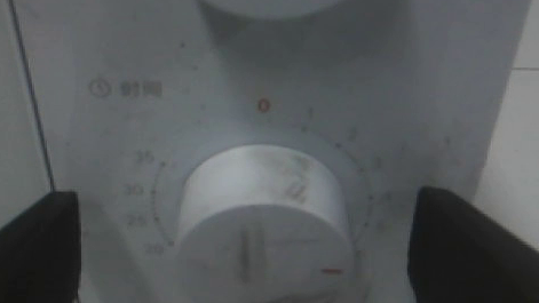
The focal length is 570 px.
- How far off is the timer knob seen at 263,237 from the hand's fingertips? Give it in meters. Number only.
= 0.009
